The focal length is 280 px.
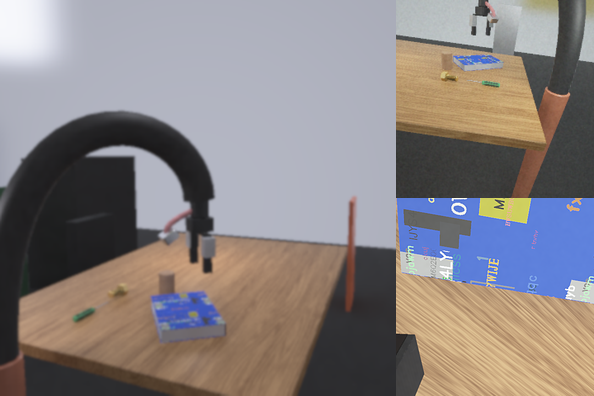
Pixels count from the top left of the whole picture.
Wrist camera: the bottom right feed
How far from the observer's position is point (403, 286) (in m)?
0.26

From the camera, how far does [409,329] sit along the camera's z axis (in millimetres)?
280

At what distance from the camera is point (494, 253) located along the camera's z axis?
197 mm

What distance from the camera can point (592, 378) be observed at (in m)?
0.29

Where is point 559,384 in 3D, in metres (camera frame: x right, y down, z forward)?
(0.070, 0.095, 0.302)

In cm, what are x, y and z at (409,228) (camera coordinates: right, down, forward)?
(-5.7, -4.6, 19.4)

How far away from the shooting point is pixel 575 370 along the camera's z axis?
28.8 centimetres

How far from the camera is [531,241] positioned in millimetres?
190

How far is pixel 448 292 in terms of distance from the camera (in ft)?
0.83

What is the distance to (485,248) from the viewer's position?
19.6 centimetres
